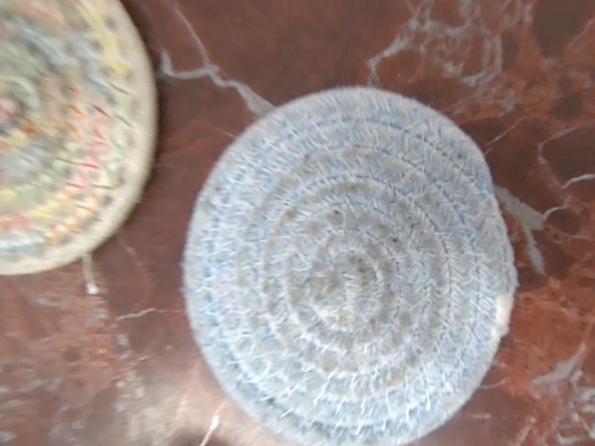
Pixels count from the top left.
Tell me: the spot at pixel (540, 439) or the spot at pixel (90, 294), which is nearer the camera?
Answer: The spot at pixel (540, 439) is nearer the lens.
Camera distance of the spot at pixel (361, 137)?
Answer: Depth: 13.6 cm.
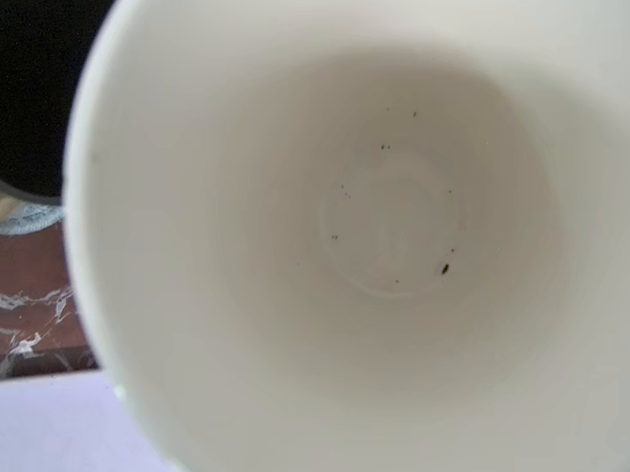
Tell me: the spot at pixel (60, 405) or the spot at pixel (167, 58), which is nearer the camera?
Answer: The spot at pixel (167, 58) is nearer the lens.
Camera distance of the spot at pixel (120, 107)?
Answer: Depth: 5.9 cm.
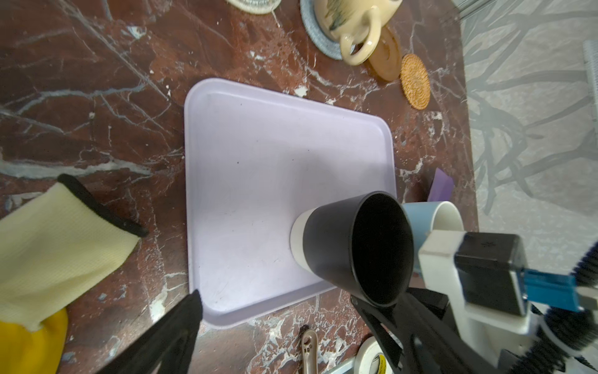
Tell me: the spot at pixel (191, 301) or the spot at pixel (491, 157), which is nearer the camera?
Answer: The spot at pixel (191, 301) is nearer the lens.
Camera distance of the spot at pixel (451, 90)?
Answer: Depth: 53.1 cm.
